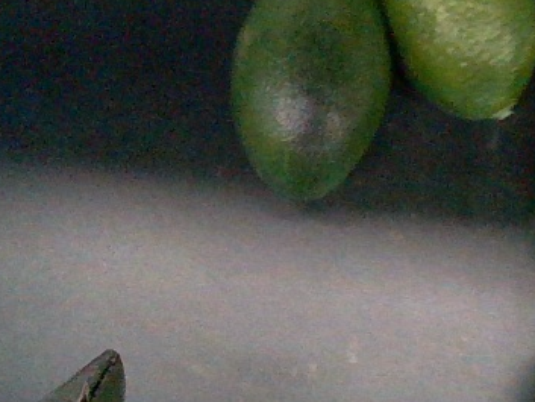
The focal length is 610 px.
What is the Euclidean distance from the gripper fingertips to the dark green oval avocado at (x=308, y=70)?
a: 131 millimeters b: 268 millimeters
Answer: a
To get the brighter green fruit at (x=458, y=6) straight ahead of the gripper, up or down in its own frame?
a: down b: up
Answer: b
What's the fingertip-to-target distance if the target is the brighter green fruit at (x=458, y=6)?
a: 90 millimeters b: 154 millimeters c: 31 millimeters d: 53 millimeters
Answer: b
